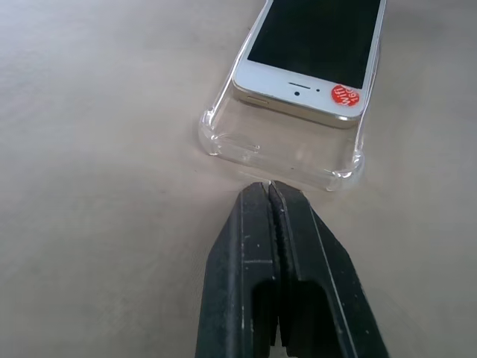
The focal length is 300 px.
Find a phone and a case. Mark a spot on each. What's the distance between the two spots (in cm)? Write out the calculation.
Phone: pixel (305, 66), depth ≈ 12.4 cm
Case: pixel (315, 154), depth ≈ 11.5 cm
Difference in the image plane ≈ 3.8 cm
Depth difference = 12.4 - 11.5 = 0.9 cm
Distance = sqrt(difference in the image plane^2 + depth difference^2) = sqrt(3.8^2 + 0.9^2) = 3.9 cm
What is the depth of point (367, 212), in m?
0.103
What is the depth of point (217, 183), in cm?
10.9
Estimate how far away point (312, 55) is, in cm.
12.7
